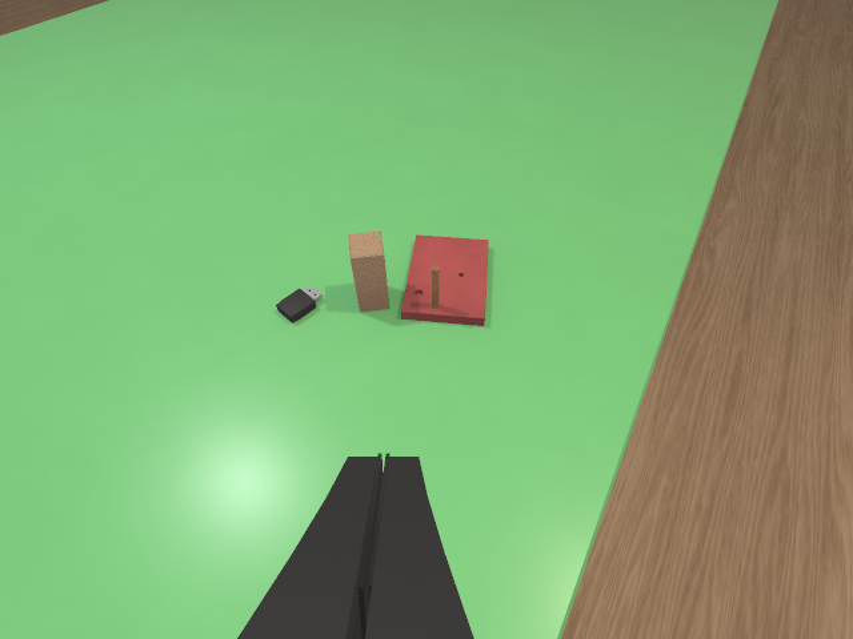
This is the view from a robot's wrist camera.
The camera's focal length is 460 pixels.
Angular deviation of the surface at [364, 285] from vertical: 0°
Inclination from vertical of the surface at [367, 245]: 90°
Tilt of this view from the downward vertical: 39°
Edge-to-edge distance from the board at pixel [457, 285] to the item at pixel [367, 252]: 1 centimeter
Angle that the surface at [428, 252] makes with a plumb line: 90°
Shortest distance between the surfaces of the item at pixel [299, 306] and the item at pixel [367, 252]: 3 centimeters
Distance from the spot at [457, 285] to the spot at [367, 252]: 8 centimeters
